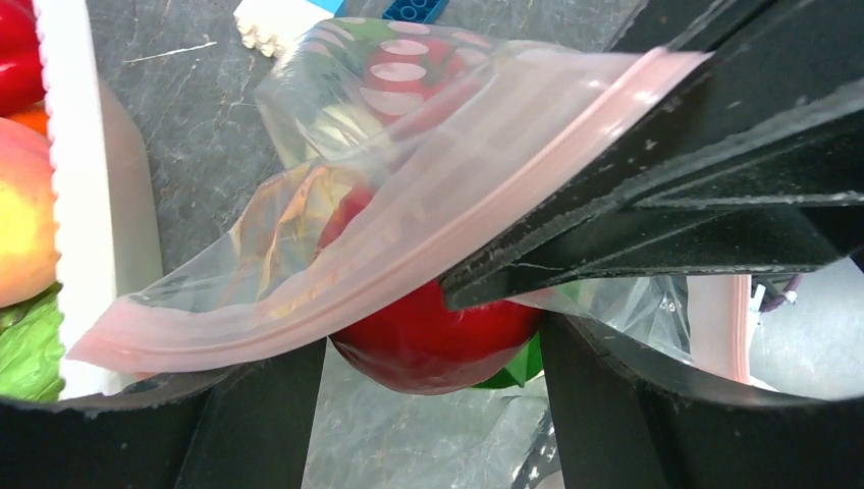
Operator: If a push sent the red fruit at <427, 348> sliding toward the peach at <28, 226>, which direction would it head from the camera's viewpoint, right or left?
Robot: left
Operator: Keeping the peach at <28, 226> visible while masking the red fruit at <427, 348>, from which side of the image should a card slide in: left or right?
Robot: right
